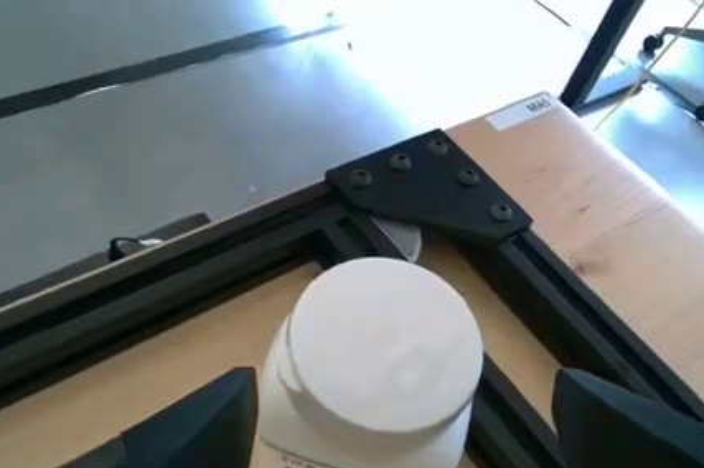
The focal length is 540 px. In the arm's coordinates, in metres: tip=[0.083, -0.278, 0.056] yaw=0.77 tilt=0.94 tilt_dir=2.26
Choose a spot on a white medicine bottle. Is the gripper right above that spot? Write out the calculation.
White medicine bottle: at (375, 396)
Where the gripper would land: (419, 388)
Error right in the picture ≈ -0.010 m
Error up in the picture ≈ -0.006 m
Picture right, in the arm's axes = (cos(yaw), sin(yaw)) = (cos(0.77), sin(0.77)) = (0.718, 0.696)
Picture up, in the arm's axes = (-sin(yaw), cos(yaw)) = (-0.696, 0.718)
Move = error right * picture right + error up * picture up = -0.010 * (0.718, 0.696) + (-0.006) * (-0.696, 0.718) = (-0.003, -0.011) m
New position = tip + move = (0.083, -0.278) + (-0.003, -0.011) = (0.080, -0.289) m
Length of the move = sqrt((-0.003)^2 + (-0.011)^2) = 0.011 m
Lined up (within 0.02 m)? 0.011 < 0.02, so yes
